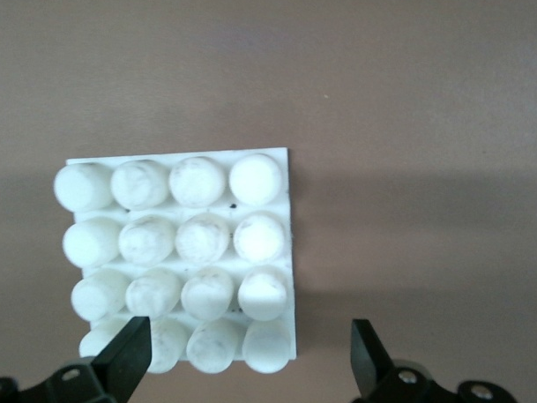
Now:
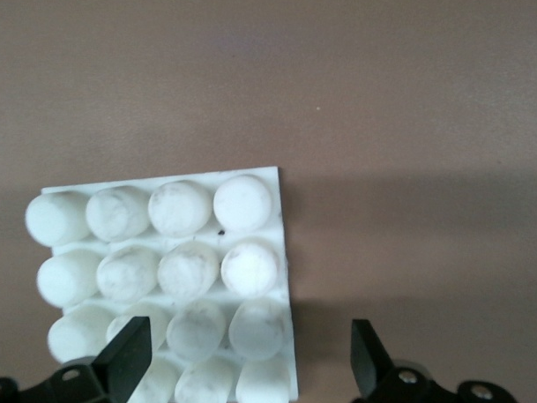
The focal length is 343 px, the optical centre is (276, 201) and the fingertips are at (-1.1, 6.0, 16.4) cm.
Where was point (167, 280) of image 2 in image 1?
[184, 246]
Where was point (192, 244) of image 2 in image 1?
[207, 215]
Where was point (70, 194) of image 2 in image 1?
[95, 165]
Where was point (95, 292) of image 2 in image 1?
[117, 255]
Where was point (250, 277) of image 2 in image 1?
[260, 245]
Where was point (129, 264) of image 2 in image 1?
[149, 231]
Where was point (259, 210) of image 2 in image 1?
[270, 185]
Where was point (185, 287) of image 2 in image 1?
[201, 252]
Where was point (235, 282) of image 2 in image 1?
[246, 249]
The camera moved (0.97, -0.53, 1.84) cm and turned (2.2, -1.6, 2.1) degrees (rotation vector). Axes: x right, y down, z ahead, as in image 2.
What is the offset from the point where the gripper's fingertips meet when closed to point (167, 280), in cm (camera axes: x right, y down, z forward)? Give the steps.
Same point in image 1: (184, 246)
Lens distortion: small
Corrected for the turn = (184, 246) rotated by (-2.2, 1.6, -2.1) degrees = (196, 262)
Shift in x = 196 − 167 = 29 px
Pixels from centre = 196 − 276 = -80 px
Depth = (focal length × move right − pixels from centre × move ahead) / shift = (343 × 0.97 − (-80) × 1.84) / 29 = (332.71 − (-147.2)) / 29 = 479.91 / 29 = 16.5 cm
Right of the camera = (x − centre x) × depth / focal length = (167 − 276) × 16.5 / 343 = -5.2 cm
Down from the camera = (y − centre y) × depth / focal length = (280 − 201) × 16.5 / 343 = 3.8 cm
From the fingertips = (right, down, depth) − fingertips = (-5.2, 3.8, 16.5) − (-1.1, 6.0, 16.4) = (-4.1, -2.2, 0.1) cm
Between the fingers? no
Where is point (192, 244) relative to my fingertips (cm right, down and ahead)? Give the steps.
Same point in image 1: (207, 215)
Lens distortion: small
Corrected for the turn = (207, 215) rotated by (-2.2, 1.6, -2.1) degrees = (218, 230)
Shift in x = 218 − 192 = 26 px
Pixels from centre = 218 − 276 = -58 px
Depth = (focal length × move right − pixels from centre × move ahead) / shift = (343 × 0.97 − (-58) × 1.84) / 26 = (332.71 − (-106.72)) / 26 = 439.43 / 26 = 16.9 cm
Right of the camera = (x − centre x) × depth / focal length = (192 − 276) × 16.9 / 343 = -4.1 cm
Down from the camera = (y − centre y) × depth / focal length = (244 − 201) × 16.9 / 343 = 2.1 cm
From the fingertips = (right, down, depth) − fingertips = (-4.1, 2.1, 16.9) − (-1.1, 6.0, 16.4) = (-3.0, -3.9, 0.5) cm
Between the fingers? no
